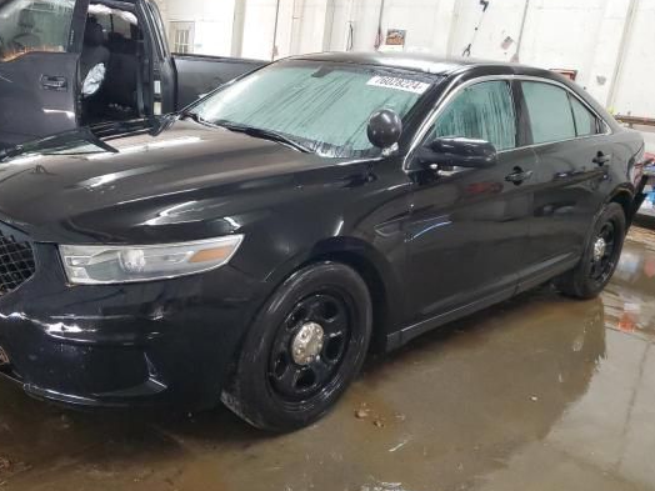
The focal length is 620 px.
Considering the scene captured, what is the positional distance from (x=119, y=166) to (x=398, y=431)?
145 cm

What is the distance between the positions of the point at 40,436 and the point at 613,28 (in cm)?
761

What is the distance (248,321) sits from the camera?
199 centimetres

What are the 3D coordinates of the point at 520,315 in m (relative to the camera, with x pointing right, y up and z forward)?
(1.18, -0.43, 3.87)

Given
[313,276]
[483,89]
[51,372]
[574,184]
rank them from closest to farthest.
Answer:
[51,372], [313,276], [483,89], [574,184]

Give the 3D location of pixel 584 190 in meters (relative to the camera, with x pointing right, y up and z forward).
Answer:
(1.46, 0.31, 3.61)

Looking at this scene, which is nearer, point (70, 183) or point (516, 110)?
point (70, 183)

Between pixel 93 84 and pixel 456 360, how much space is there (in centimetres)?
398

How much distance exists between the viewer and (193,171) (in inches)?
83.1

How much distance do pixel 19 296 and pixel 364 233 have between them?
1.16 metres

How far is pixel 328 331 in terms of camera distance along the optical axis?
235cm

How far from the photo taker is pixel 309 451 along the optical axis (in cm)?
226

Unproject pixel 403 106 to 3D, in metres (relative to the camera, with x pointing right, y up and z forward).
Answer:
(0.32, 0.59, 2.67)

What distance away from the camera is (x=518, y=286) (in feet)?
10.9

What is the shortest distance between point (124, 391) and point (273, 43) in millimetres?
10223

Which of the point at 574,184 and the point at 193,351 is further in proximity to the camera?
the point at 574,184

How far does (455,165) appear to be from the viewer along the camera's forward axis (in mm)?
2488

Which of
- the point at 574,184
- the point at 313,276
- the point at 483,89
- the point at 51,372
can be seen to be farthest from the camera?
the point at 574,184

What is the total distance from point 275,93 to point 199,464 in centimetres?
173

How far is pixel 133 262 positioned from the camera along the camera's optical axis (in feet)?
5.89

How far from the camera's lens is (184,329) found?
6.06 ft

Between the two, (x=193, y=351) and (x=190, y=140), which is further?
(x=190, y=140)

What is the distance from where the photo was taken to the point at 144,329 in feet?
5.86
